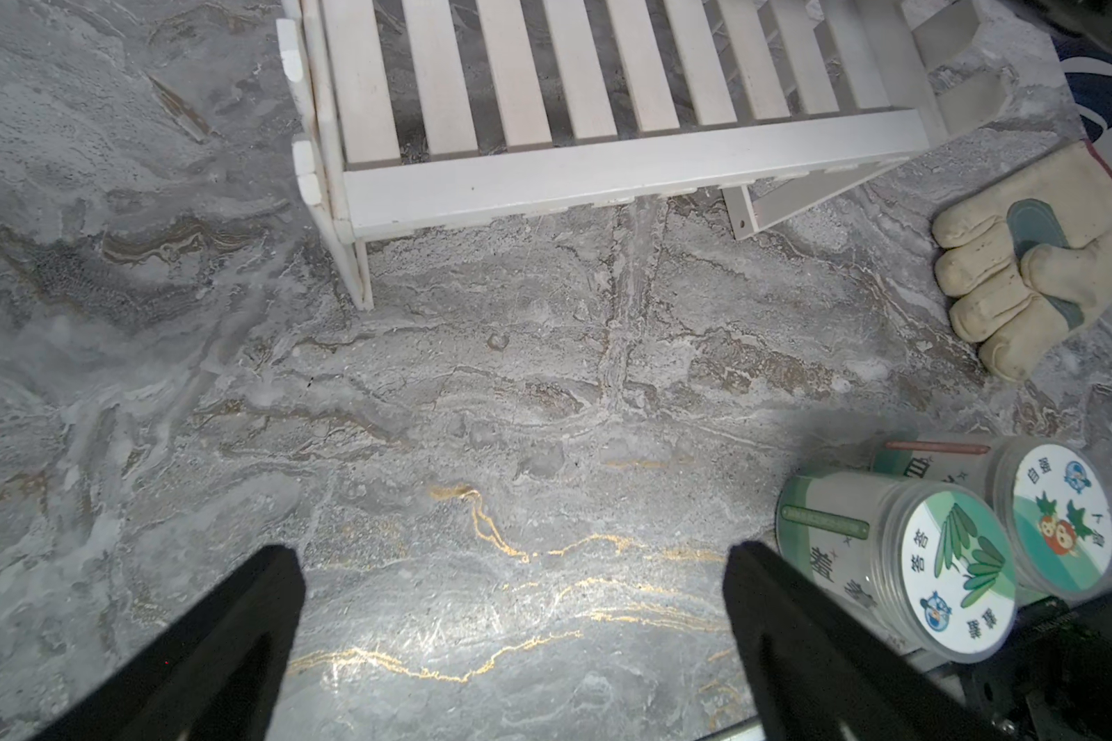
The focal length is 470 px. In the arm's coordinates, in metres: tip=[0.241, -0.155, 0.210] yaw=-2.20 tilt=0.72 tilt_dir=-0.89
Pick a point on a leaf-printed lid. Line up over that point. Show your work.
Leaf-printed lid: at (957, 567)
Where the gripper would land: (441, 472)
Offset right in the picture ≈ 0.270 m
Offset up in the picture ≈ -0.045 m
Picture right, in the arm's axes = (cos(yaw), sin(yaw)) = (cos(-2.20), sin(-2.20)) = (-0.589, -0.808)
Picture up, in the arm's axes = (-sin(yaw), cos(yaw)) = (0.808, -0.589)
Move = offset right × picture right + offset up × picture up = 0.270 × (-0.589, -0.808) + (-0.045) × (0.808, -0.589) = (-0.195, -0.192) m
Target = tip + move = (0.241, -0.155) + (-0.195, -0.192) = (0.046, -0.347) m
Distance to move = √((-0.195)² + (-0.192)²) = 0.274 m
Already lined up (within 0.02 m)? 0.274 ≥ 0.02, so no
